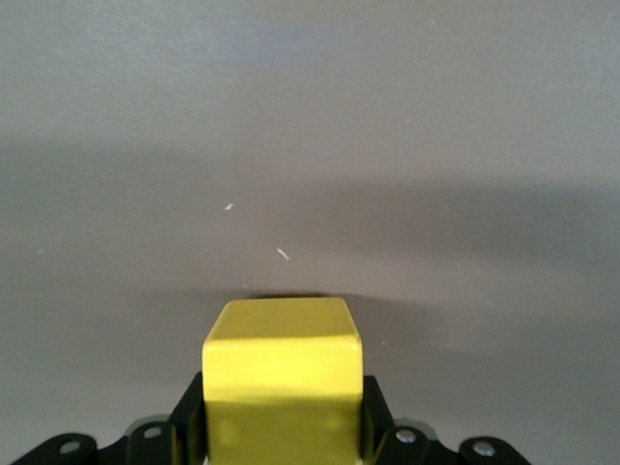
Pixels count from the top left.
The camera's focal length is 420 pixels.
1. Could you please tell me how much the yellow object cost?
I'm sorry, but I can't tell its price from a photo.
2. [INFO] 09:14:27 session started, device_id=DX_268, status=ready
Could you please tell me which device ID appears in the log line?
DX_268
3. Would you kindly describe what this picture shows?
The picture shows a yellow block with rounded edges at the bottom of the frame, flanked by black gripper parts with visible screws, against a grey surface with a few small white specks.
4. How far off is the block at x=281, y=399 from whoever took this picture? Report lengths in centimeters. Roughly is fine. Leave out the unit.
13
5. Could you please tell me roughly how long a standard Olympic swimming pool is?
A standard Olympic swimming pool is 50 metres long.
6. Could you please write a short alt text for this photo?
A yellow block sits between black gripper parts against a plain grey surface.
